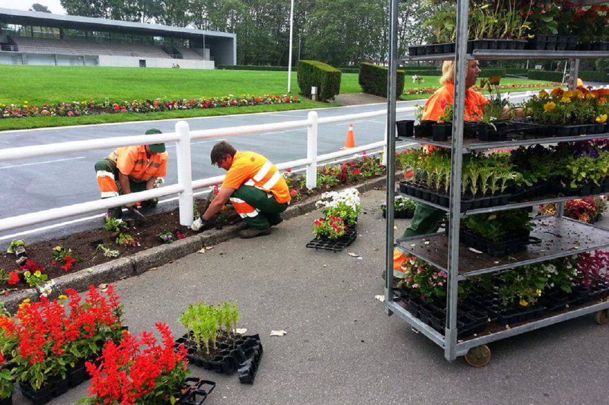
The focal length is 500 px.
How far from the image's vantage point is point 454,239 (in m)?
3.41

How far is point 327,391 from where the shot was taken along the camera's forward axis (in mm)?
3385

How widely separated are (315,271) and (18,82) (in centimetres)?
2648

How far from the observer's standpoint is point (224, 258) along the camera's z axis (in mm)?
5809

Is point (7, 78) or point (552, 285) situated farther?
point (7, 78)

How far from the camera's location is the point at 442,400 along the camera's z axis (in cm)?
329

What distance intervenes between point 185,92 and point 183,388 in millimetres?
25425

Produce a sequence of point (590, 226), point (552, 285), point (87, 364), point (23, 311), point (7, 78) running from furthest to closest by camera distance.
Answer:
1. point (7, 78)
2. point (590, 226)
3. point (552, 285)
4. point (23, 311)
5. point (87, 364)

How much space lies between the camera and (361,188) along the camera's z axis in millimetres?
9016

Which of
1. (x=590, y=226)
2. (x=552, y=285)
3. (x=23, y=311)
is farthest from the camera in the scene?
(x=590, y=226)

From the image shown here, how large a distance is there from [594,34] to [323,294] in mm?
3217

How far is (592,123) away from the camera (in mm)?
3988

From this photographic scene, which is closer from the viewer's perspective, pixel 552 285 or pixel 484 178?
pixel 484 178

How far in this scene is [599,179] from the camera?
4062 mm

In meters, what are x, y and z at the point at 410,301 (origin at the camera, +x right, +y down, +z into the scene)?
(0.86, 0.81, 4.07)

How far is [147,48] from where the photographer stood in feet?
251

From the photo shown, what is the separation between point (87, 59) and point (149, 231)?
221ft

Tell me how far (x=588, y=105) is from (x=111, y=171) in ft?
18.1

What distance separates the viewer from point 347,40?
234 feet

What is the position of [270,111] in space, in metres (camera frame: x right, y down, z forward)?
(-1.57, -4.28, 23.34)

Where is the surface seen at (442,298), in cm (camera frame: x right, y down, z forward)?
(112, 77, 401)

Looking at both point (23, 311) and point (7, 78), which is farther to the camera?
point (7, 78)

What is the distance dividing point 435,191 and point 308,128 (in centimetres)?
472
